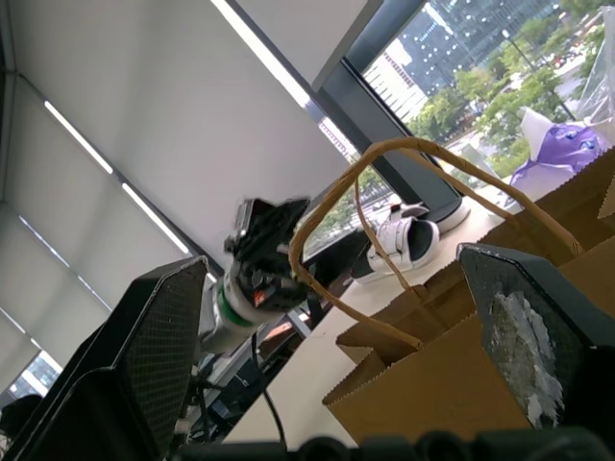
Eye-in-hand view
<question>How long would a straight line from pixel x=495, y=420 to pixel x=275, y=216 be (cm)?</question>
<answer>22.8</answer>
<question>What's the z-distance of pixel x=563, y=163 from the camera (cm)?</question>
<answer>53.8</answer>
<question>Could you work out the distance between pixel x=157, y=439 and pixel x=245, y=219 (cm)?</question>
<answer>30.0</answer>
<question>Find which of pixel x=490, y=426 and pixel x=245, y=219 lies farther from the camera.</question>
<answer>pixel x=245, y=219</answer>
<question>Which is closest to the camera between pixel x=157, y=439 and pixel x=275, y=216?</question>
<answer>pixel x=157, y=439</answer>
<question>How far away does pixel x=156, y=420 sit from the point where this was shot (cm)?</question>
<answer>7.1</answer>
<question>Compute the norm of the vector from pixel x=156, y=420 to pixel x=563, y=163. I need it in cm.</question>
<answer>62.7</answer>
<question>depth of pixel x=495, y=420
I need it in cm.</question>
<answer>20.4</answer>
